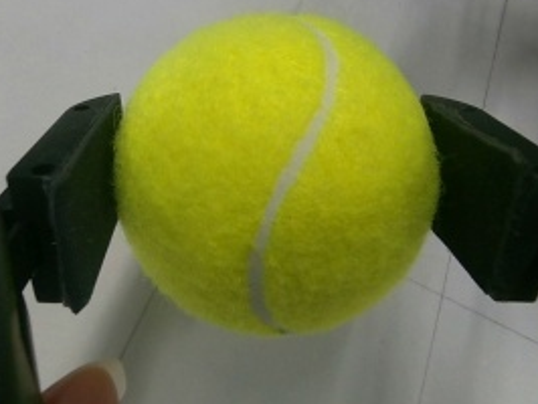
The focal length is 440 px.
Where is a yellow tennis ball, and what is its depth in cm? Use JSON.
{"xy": [278, 178], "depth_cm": 7.8}
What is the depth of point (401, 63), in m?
0.196
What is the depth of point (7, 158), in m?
0.143
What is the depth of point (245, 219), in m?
0.079
